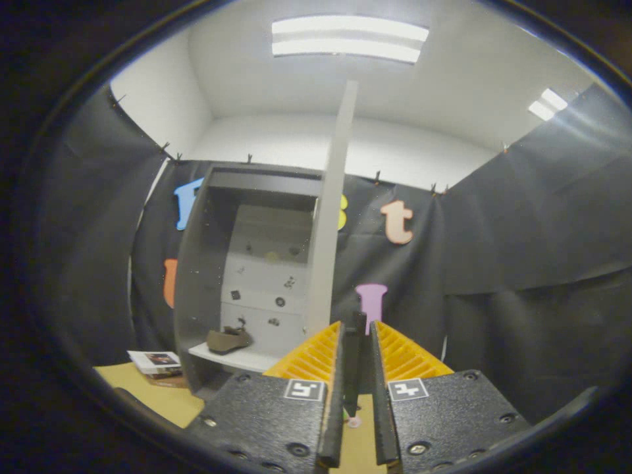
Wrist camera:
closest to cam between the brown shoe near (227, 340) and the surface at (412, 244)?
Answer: The brown shoe near (227, 340).
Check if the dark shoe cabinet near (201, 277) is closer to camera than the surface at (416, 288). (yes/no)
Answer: Yes.
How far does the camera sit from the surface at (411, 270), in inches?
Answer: 39.0 inches.
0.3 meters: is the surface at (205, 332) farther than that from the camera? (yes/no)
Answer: Yes.
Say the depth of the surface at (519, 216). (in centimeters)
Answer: 55.5 centimeters.
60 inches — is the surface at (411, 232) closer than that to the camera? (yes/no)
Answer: Yes.
